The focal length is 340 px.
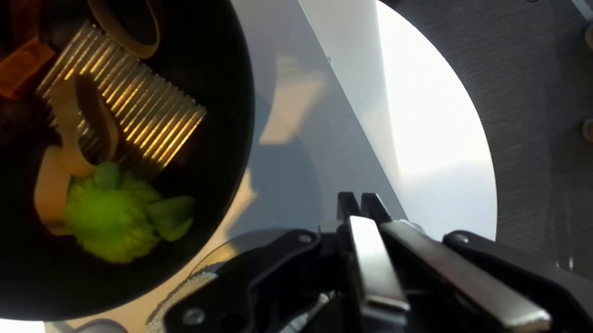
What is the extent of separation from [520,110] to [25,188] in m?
1.721

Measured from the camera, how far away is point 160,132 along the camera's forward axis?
181 mm

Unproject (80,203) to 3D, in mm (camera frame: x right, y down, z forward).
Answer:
(-98, 16, 153)

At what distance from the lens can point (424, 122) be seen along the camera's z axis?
2.219 feet

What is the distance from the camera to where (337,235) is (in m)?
0.130

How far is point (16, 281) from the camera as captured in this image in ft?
0.474

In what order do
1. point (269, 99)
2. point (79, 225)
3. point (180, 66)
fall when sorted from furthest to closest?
point (269, 99)
point (180, 66)
point (79, 225)

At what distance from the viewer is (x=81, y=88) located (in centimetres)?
16.7

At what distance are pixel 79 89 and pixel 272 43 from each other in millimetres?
111

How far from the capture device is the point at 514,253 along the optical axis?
0.115m

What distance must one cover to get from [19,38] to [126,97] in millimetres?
54

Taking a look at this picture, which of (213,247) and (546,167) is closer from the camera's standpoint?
(213,247)

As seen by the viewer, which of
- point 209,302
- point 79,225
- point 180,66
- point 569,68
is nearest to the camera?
point 209,302

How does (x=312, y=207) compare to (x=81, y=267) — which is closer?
(x=81, y=267)

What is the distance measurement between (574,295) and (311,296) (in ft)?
0.253

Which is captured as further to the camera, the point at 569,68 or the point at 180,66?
the point at 569,68

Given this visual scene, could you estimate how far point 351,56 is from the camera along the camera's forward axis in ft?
2.173

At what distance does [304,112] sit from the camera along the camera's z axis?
221 mm

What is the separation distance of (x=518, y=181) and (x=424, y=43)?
114.5 cm

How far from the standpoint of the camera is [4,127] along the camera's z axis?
0.537 ft

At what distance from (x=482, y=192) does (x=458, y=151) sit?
0.098m

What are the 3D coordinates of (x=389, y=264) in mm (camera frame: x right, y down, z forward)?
(26, 27, 96)

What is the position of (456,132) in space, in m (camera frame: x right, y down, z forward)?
(0.316, -0.073, 0.680)
